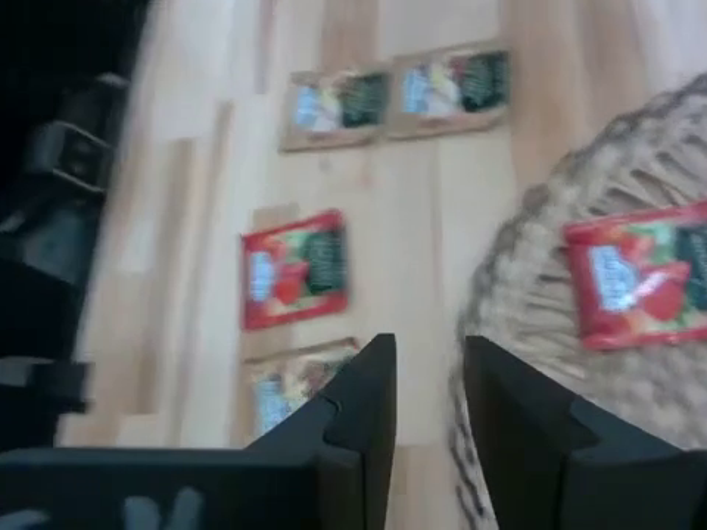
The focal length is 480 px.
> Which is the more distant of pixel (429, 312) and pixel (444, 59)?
Pixel (444, 59).
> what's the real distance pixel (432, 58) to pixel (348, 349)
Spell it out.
Twenty centimetres.
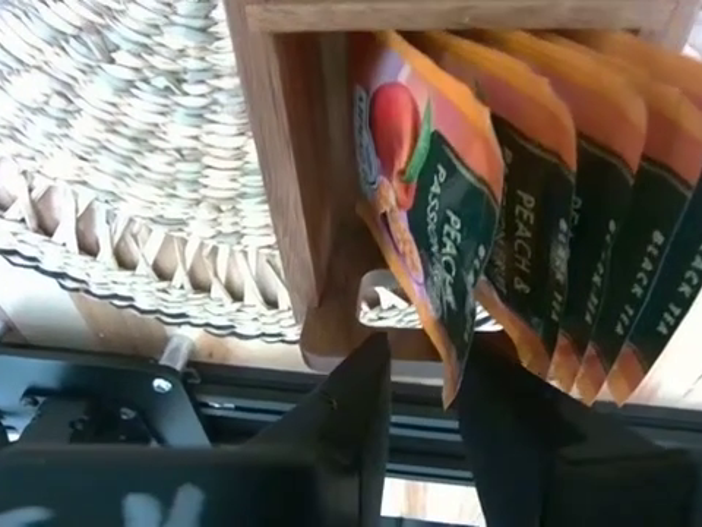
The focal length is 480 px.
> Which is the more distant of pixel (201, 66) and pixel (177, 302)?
Pixel (177, 302).
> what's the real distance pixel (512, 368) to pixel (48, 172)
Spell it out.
Eighteen centimetres.
